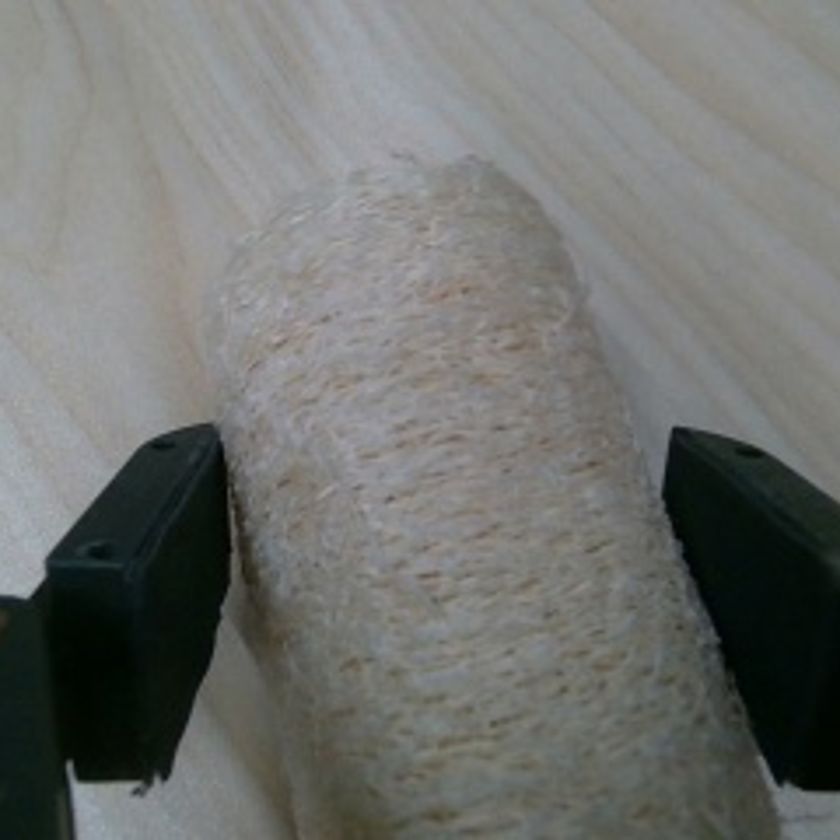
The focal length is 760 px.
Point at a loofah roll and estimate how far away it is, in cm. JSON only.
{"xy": [488, 645], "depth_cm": 6.7}
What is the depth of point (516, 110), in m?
0.138
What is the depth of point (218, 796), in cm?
10.6
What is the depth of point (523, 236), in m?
0.082
